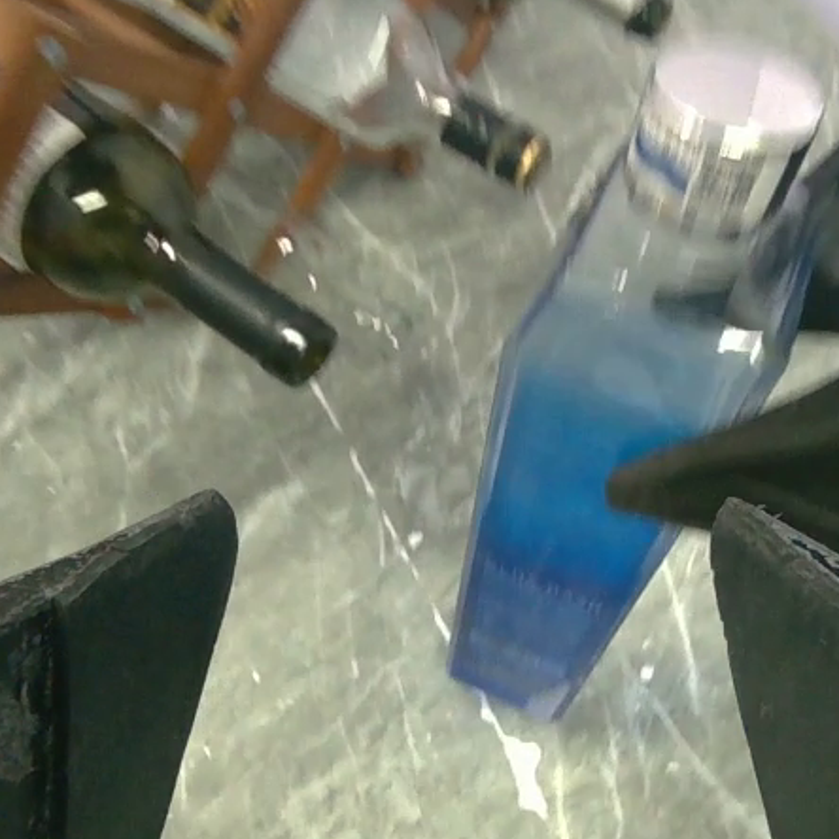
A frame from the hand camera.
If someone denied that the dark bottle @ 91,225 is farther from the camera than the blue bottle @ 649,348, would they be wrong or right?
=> Wrong
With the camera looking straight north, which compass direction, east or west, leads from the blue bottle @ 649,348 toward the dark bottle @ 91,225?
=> West
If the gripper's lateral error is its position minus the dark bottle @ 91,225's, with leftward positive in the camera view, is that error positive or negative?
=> Negative
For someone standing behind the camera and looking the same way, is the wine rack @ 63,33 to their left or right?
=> Left
